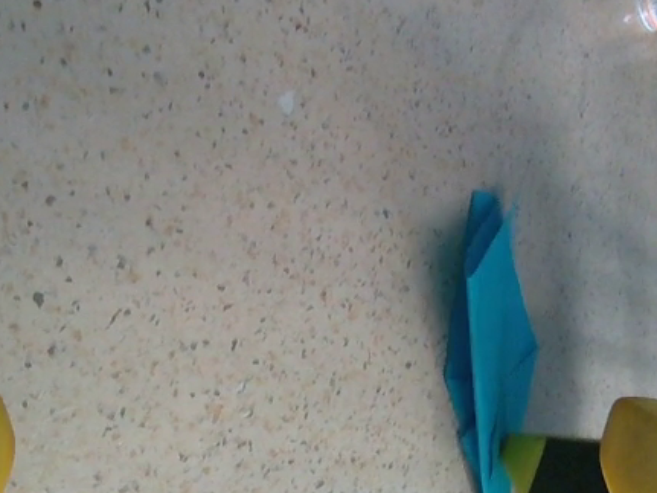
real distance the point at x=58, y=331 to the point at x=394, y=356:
6 inches.
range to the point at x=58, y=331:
7 inches.
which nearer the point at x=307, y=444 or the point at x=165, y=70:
The point at x=165, y=70.
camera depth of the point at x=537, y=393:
15 inches.
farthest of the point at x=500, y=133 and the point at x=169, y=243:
The point at x=500, y=133.
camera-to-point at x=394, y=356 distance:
11 inches.
